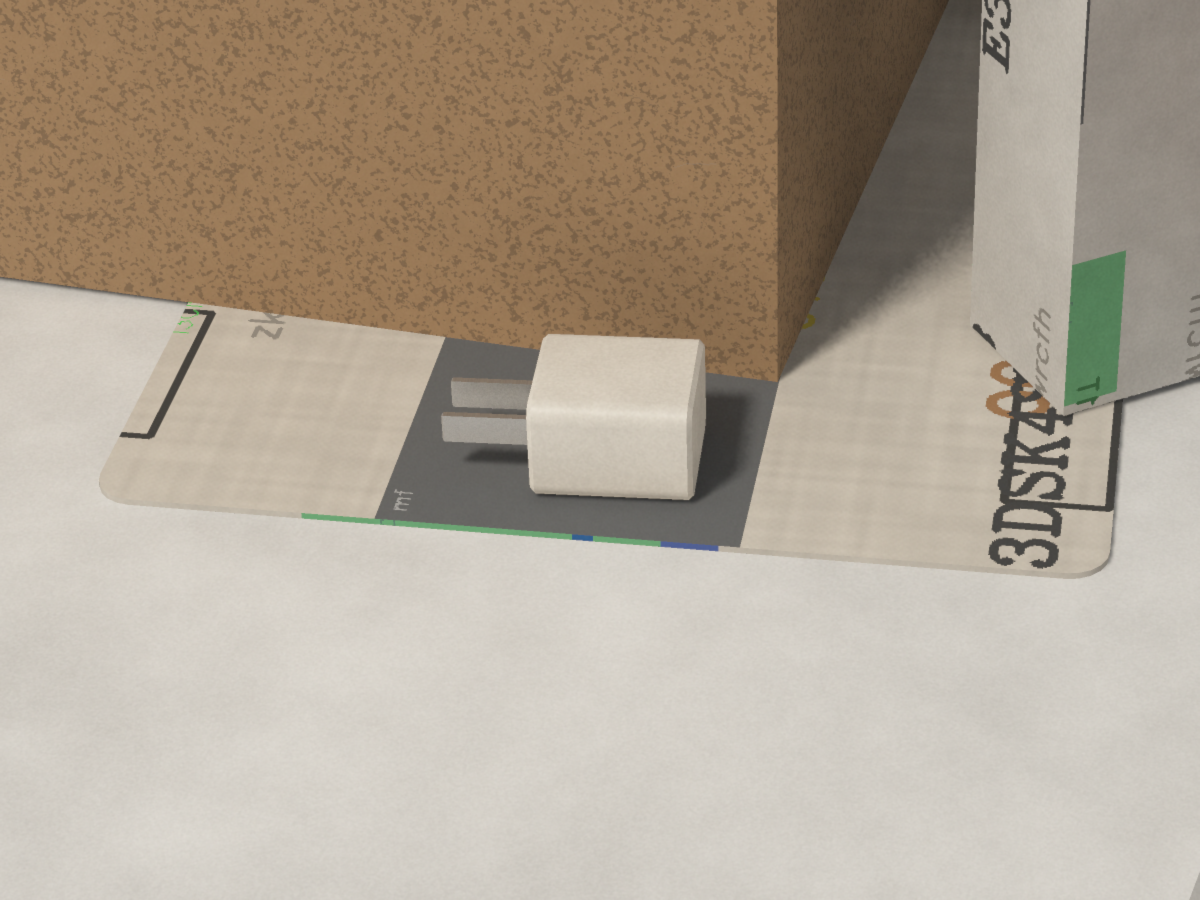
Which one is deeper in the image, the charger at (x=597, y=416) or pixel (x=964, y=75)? pixel (x=964, y=75)
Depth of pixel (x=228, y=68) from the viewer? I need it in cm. approx. 70.3 centimeters
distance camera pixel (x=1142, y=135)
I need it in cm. approx. 66.1 centimeters
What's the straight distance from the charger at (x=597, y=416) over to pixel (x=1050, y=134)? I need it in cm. approx. 10.7 centimeters
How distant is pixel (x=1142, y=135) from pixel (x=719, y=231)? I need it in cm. approx. 9.0 centimeters
